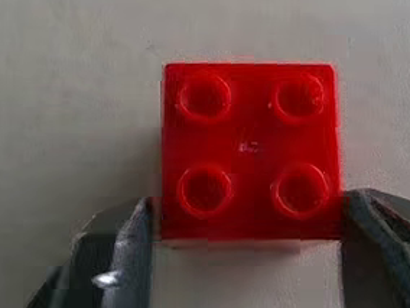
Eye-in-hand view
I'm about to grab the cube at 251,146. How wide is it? About 3.0 centimetres.
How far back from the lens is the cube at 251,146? About 9.7 centimetres.
